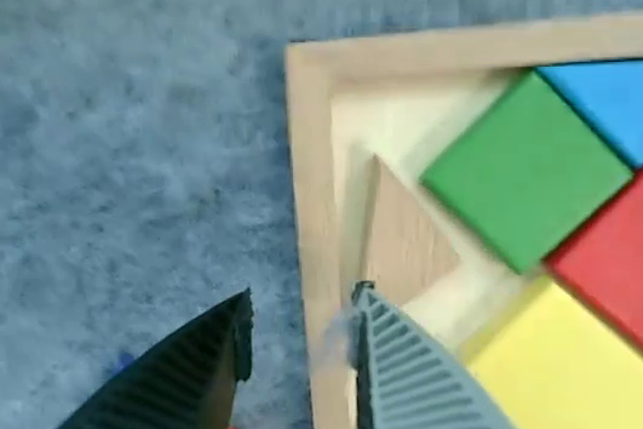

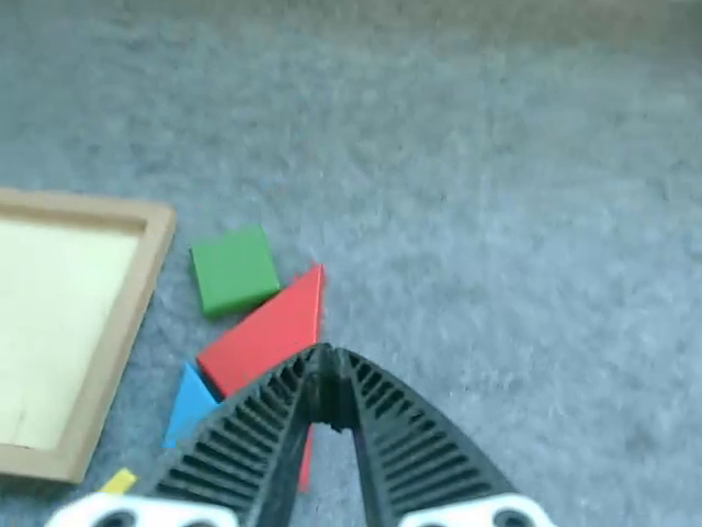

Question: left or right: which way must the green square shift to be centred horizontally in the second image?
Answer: right

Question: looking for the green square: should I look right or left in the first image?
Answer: right

